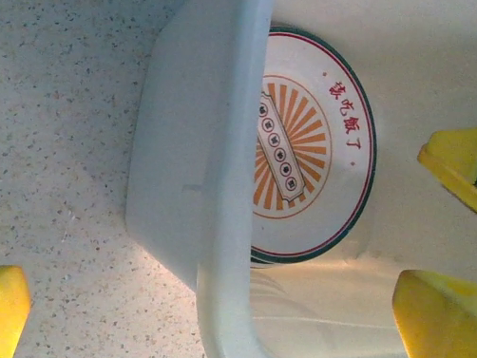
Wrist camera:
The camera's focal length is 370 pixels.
<question>Please report the left/right offset of the plate at 314,151 from the gripper. Use cm.</question>
<answer>8.7 cm to the right</answer>
<question>Looking at this frame, should the TCP go left to align with the plastic bin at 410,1?</question>
<answer>no</answer>
<question>Depth of the plate at 314,151 from the viewer, in cm?</question>
<answer>roughly 30.9 cm</answer>
<question>What is the remaining forward travel for the fingers to reach the plastic bin, in cm?</question>
<answer>roughly 20.4 cm</answer>
